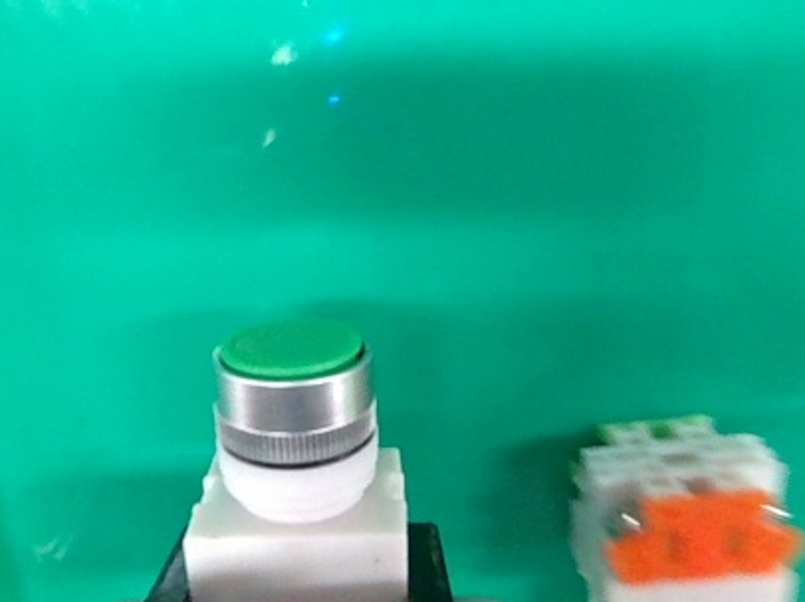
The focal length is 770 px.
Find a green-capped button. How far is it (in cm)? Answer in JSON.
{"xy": [286, 351], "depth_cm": 12.9}
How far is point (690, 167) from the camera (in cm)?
15.1
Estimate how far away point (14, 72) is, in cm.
14.3
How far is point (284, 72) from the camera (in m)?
0.144
